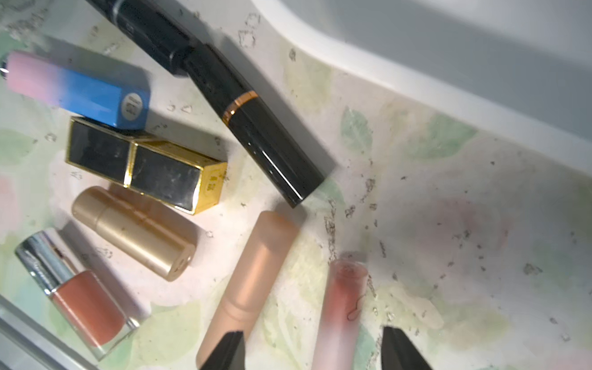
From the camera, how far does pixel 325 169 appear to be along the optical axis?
0.147 meters

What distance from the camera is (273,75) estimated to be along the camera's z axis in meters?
0.147

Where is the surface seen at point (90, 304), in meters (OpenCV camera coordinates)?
(-0.115, 0.062, 0.175)

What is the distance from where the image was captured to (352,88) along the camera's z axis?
5.44 inches

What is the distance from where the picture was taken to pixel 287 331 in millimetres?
165

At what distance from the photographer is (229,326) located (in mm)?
150

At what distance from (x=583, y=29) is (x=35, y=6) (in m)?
0.274

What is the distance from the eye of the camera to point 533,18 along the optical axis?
0.380 feet

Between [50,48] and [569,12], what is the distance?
260 mm

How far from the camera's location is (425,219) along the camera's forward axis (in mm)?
139

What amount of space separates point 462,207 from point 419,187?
2.0 centimetres

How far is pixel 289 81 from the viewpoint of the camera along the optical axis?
0.145 metres

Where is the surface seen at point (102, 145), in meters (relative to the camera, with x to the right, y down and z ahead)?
(-0.096, -0.019, 0.151)

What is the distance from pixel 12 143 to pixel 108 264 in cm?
9.5

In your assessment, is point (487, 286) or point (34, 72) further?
point (34, 72)

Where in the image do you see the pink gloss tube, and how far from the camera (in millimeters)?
[336,324], 138 millimeters

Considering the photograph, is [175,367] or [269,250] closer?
[269,250]
